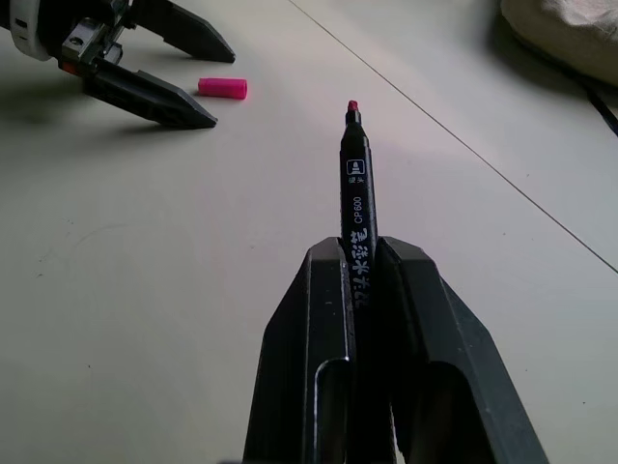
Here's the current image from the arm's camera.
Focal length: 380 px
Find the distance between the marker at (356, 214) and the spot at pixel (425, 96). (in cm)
24.9
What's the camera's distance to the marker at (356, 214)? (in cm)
9.4
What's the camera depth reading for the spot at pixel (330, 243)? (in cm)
9.0
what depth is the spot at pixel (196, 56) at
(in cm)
30.1
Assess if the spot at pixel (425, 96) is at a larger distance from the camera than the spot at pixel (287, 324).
Yes
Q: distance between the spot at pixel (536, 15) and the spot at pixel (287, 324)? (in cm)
35.5
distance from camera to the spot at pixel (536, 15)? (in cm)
30.0
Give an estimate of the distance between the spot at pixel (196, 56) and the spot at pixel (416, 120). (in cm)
18.0
